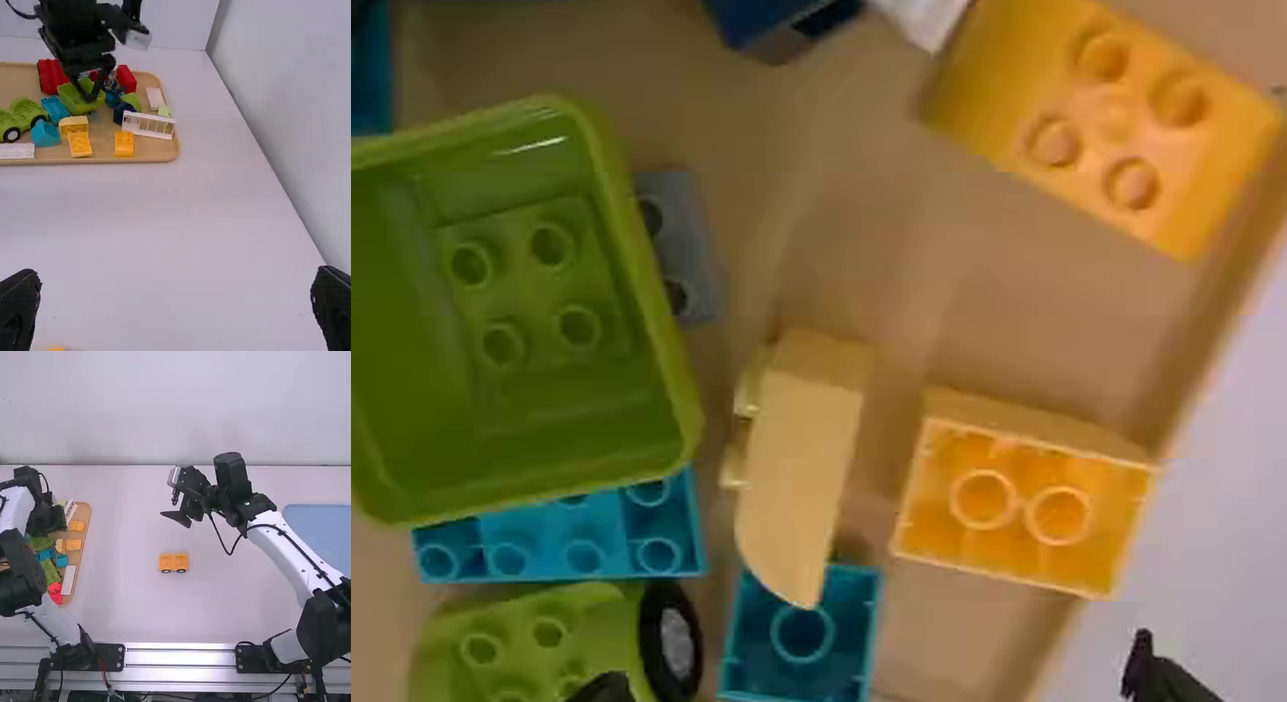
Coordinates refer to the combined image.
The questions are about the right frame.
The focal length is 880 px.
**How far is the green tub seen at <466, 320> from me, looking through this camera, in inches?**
6.7

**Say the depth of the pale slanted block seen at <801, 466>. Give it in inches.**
6.5

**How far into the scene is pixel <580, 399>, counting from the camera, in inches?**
6.8

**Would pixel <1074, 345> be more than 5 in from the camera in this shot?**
Yes

